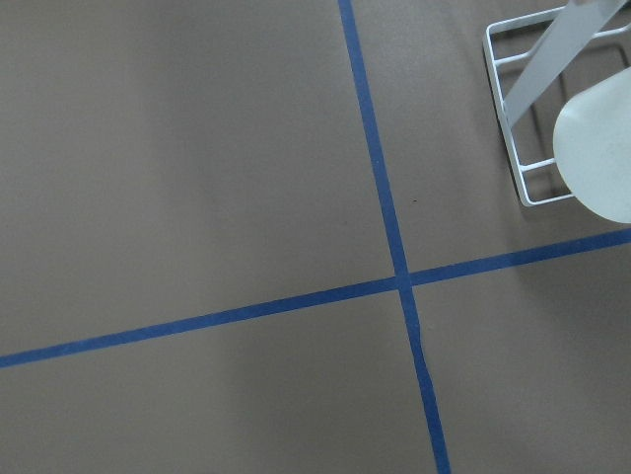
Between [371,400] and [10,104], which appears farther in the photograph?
[10,104]

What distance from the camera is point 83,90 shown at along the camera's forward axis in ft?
1.27

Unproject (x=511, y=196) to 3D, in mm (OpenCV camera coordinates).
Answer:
(140, -28, 327)

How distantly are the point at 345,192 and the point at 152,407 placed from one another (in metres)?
0.23

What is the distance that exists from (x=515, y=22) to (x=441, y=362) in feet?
0.82

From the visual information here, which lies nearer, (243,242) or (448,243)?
(448,243)

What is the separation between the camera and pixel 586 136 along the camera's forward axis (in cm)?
21.5

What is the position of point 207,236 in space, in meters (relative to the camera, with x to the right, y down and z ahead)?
(-0.087, 0.001, 0.364)

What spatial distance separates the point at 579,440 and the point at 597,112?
0.748ft

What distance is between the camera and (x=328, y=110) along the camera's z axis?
352 millimetres

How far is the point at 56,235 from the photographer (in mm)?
386

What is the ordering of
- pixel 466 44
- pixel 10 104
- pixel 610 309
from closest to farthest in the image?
1. pixel 610 309
2. pixel 466 44
3. pixel 10 104

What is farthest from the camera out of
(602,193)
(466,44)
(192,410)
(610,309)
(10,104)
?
(10,104)

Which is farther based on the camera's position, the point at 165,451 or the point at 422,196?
the point at 165,451

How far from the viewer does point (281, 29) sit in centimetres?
36.1

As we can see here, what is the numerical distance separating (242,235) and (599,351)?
270mm

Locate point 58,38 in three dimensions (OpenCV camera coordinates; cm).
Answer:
(-22.4, -17.1, 39.4)

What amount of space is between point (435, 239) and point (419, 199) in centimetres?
3.1

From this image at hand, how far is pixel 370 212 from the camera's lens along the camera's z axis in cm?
34.3

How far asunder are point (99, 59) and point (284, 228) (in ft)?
0.71

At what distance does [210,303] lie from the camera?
0.36 meters

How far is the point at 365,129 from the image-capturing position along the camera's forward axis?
0.35 meters

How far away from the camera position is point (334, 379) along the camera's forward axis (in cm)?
34.2
